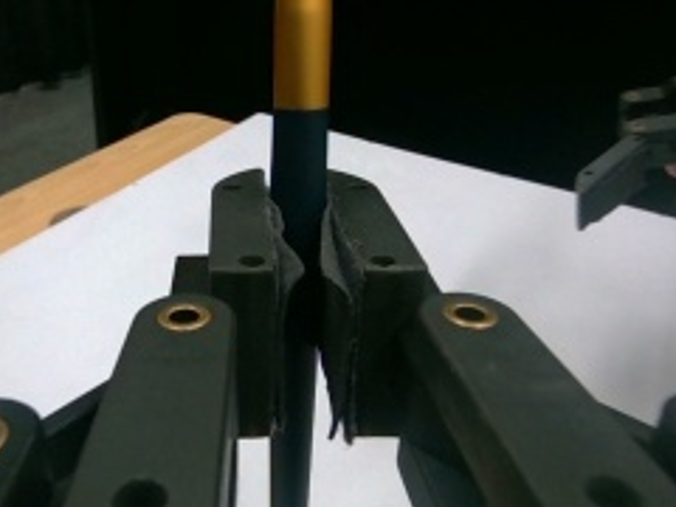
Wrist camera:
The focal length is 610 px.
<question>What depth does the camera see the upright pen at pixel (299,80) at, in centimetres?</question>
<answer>9.5 centimetres or so.</answer>
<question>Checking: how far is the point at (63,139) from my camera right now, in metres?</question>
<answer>It's roughly 2.064 metres from the lens.</answer>
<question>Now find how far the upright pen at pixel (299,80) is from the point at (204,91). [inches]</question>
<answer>About 50.7 inches, straight-line.</answer>
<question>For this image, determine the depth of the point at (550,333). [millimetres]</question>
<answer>393 millimetres from the camera.</answer>
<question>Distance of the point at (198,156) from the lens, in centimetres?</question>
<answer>Close to 55.6 centimetres.</answer>
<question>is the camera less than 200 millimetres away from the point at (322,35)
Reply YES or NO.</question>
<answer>YES.</answer>
